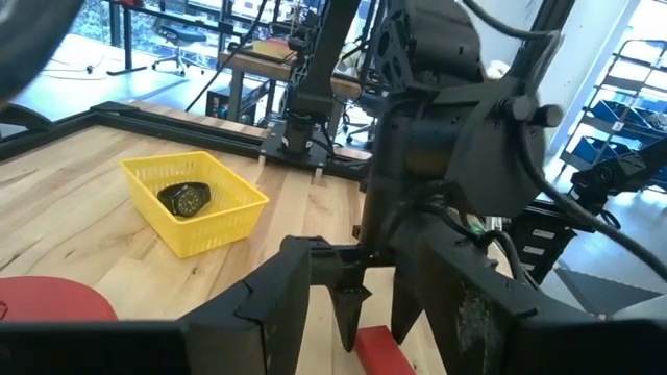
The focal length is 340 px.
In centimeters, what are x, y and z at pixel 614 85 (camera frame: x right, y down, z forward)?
(308.3, -116.0, 369.0)

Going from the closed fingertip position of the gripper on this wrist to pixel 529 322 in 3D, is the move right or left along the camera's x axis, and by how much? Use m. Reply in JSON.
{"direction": "right", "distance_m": 0.023}

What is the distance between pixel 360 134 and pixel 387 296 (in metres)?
3.175

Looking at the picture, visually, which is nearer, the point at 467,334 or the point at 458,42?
the point at 467,334

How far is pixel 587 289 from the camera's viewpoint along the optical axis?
2.075m

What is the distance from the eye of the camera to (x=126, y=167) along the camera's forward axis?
390mm

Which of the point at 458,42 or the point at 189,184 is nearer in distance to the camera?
the point at 458,42

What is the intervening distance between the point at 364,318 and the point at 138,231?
0.268 metres

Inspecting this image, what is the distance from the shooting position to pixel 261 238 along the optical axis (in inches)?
16.63

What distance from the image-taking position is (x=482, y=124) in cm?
17.9

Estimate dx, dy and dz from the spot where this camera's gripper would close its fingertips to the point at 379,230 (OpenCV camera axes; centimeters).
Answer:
(2.4, 1.2, 15.5)

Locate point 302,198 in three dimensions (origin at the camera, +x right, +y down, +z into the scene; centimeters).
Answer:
(-5.3, 1.2, 54.2)

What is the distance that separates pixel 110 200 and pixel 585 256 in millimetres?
2994

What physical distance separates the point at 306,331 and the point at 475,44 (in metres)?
0.281

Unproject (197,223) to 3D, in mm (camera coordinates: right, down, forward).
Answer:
(-138, 33, 337)

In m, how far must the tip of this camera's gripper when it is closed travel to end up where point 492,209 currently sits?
0.113

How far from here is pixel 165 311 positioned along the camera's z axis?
0.294 meters

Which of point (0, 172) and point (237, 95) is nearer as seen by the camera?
point (0, 172)

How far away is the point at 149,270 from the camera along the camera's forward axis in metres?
0.333

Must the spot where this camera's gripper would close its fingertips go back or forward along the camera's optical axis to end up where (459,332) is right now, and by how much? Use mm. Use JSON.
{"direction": "back", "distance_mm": 33}

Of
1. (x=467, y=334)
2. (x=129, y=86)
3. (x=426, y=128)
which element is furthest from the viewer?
(x=129, y=86)

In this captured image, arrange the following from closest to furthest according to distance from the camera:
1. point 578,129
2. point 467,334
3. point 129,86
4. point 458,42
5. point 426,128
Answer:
point 467,334 → point 426,128 → point 458,42 → point 129,86 → point 578,129

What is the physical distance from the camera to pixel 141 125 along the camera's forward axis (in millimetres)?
619

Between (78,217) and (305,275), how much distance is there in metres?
0.401

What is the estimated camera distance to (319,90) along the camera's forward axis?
22.12 inches

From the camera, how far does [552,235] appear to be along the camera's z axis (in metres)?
0.696

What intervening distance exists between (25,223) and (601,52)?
15.857ft
